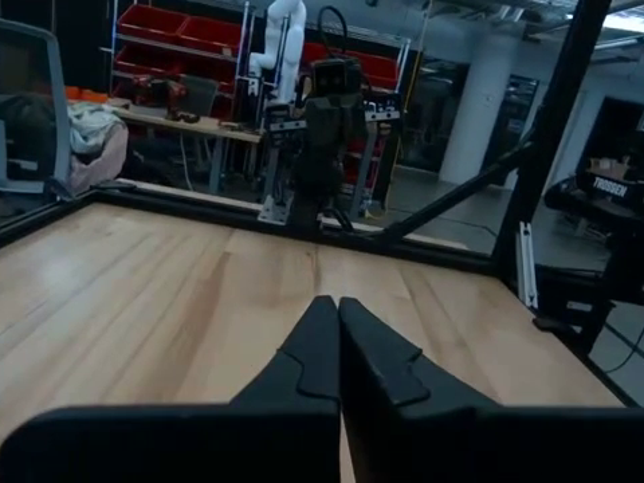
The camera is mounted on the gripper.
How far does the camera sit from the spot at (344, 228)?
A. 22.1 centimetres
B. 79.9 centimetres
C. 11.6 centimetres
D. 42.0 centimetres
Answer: B
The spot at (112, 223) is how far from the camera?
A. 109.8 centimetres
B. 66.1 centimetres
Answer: B
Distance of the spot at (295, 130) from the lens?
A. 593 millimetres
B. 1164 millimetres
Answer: A
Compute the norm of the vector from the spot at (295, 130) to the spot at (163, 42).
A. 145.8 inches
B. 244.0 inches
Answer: A
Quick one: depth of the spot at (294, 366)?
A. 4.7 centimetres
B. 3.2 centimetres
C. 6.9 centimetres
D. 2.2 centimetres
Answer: C
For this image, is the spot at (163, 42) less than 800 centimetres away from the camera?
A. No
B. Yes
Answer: B
